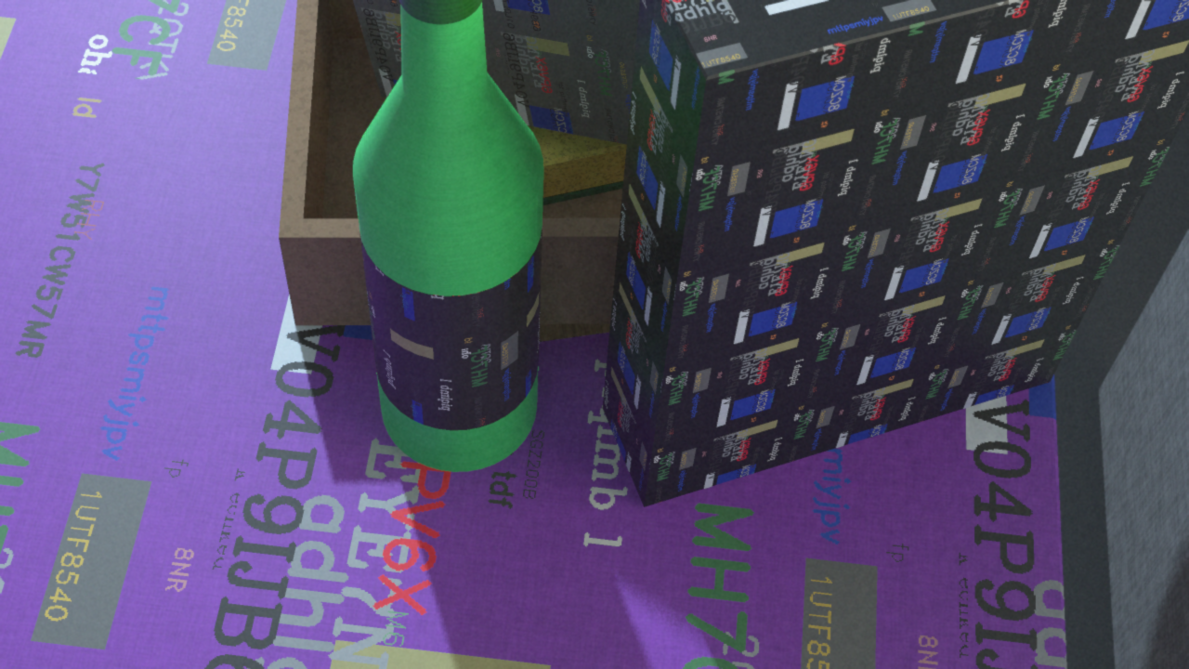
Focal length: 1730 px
How much further away from here is the point at x=908, y=302 than the point at x=701, y=205? Use a full sentence. Answer: The extra depth of the point at x=908, y=302 over the point at x=701, y=205 is 119 millimeters.
Find the distance between the point at x=701, y=205 and the point at x=543, y=122. Use a full sentence. Answer: The distance separating the point at x=701, y=205 and the point at x=543, y=122 is roughly 255 millimeters.
Guess how far the point at x=882, y=359 is from the lens. Use a full sentence. Answer: The distance from the camera to the point at x=882, y=359 is 780 millimeters.
Find the distance between the point at x=127, y=445 and the camera. Use a full sentence. Answer: From where the picture was taken, the point at x=127, y=445 is about 828 millimeters away.
How far does the point at x=908, y=302 sit from the point at x=882, y=359? Use a full sentence. Answer: The distance separating the point at x=882, y=359 and the point at x=908, y=302 is roughly 44 millimeters.
How much distance separates the camera from the point at x=543, y=122? Use a full sentence. Answer: Looking through the camera, the point at x=543, y=122 is about 865 millimeters away.
Give me the range from the camera to the point at x=824, y=347. Use a full sentence. Answer: The distance between the lens and the point at x=824, y=347 is 751 millimeters.
